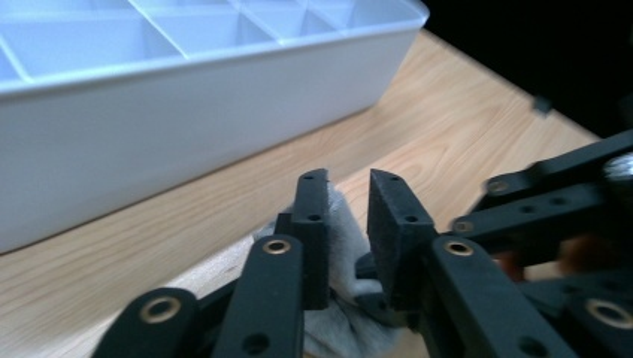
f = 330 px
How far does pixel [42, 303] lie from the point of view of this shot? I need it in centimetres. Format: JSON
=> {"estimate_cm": 12.0}
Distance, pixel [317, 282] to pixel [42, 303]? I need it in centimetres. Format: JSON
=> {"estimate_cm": 11.3}
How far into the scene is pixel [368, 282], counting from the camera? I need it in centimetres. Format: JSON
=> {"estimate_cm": 11.3}
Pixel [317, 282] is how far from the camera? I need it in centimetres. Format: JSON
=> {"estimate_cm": 7.8}
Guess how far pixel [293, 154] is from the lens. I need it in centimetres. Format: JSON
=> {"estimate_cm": 21.5}
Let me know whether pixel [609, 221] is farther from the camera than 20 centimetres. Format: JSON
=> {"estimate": false}
